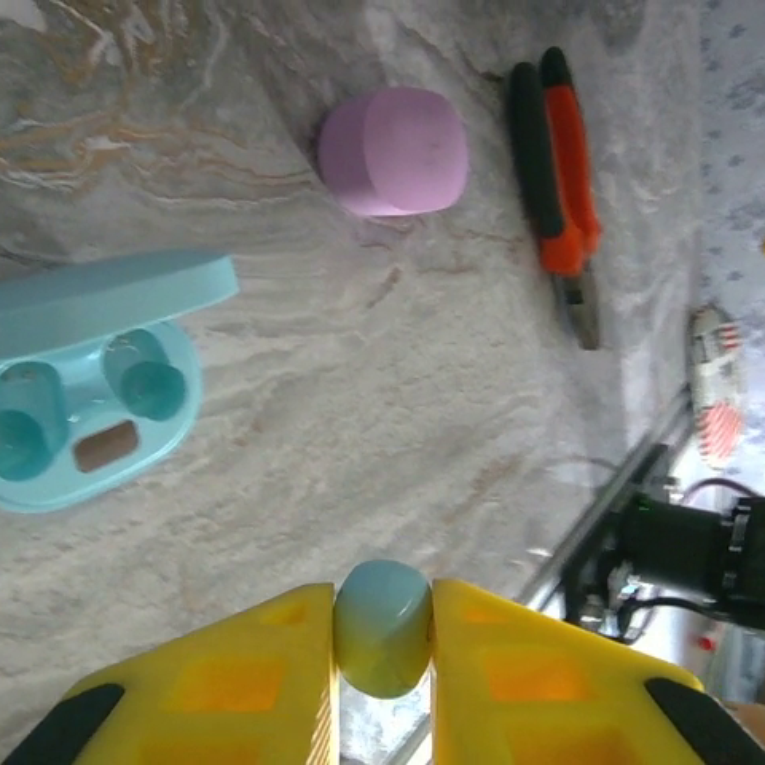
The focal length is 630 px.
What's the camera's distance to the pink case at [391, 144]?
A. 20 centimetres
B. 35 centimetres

A

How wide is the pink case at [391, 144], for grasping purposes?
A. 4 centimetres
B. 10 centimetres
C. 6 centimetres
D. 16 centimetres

A

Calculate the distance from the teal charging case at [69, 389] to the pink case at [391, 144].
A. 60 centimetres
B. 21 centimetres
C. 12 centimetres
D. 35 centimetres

C

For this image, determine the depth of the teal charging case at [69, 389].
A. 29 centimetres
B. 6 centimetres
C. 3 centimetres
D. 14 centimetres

D

